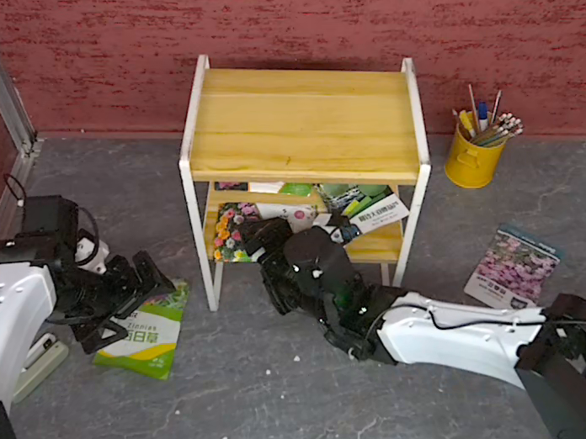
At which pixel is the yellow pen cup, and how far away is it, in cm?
(475, 157), 108.8 cm
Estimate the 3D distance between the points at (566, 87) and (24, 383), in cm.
107.9
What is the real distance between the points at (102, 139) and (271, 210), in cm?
48.8
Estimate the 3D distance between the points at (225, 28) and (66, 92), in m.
0.360
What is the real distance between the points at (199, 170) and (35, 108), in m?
0.646
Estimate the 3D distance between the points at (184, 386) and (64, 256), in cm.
35.5
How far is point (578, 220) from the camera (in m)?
1.118
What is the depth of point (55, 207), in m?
0.700
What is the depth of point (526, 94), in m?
1.187
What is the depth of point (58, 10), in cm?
104.4
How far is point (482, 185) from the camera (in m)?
1.149
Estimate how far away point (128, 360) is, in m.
0.927
